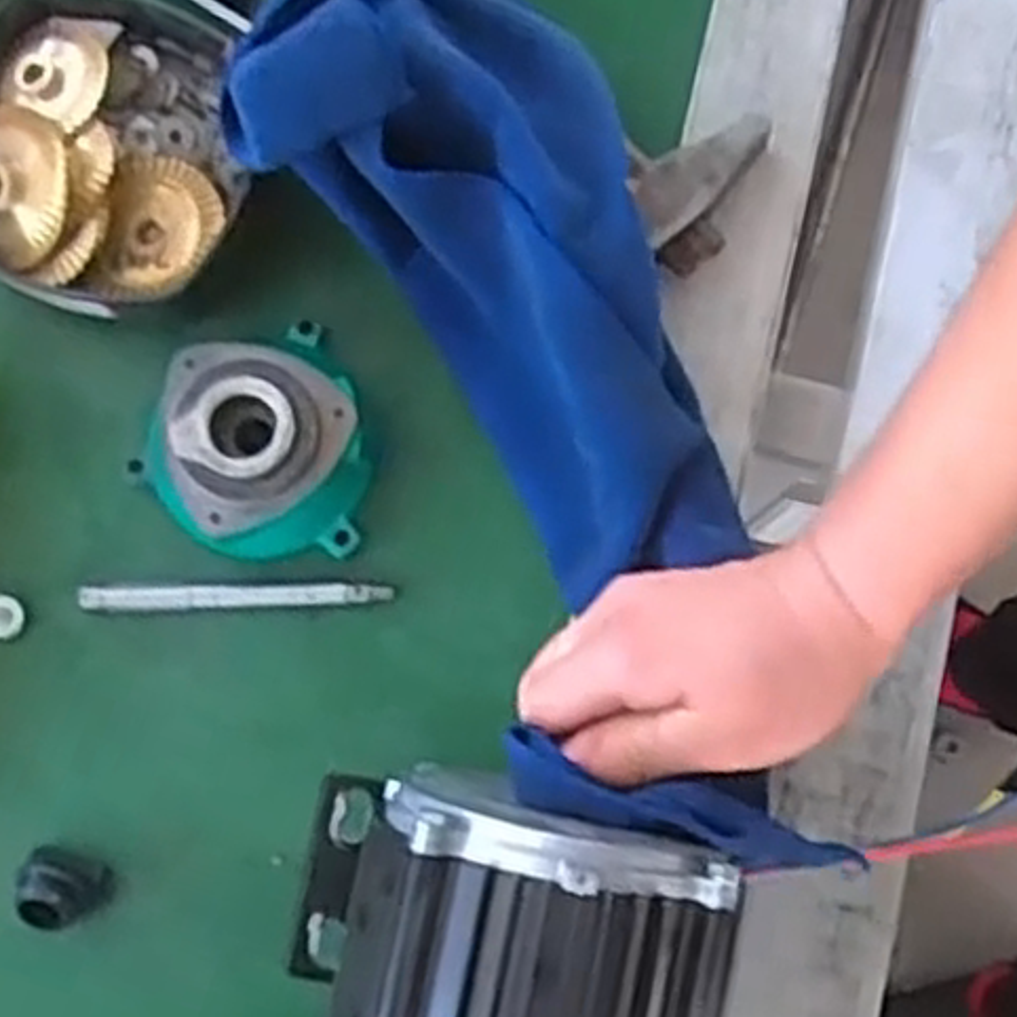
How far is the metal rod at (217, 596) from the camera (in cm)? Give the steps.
Edge pixels: (77, 600), (394, 596)
Actual span: about 13.9 cm
Span in pixels = sqrt((394 - 77)^2 + (600 - 596)^2) = 317 px
Focal length: about 1440 px
Depth = focal length * actual span / span in pixels = 1440 * 13.9 / 317 = 63.1 cm
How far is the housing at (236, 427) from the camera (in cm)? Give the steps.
Edge pixels: (128, 466), (373, 466)
Actual span: about 10.6 cm
Span in pixels = 373 - 128 = 245 px
Depth = focal length * actual span / span in pixels = 1440 * 10.6 / 245 = 62.3 cm
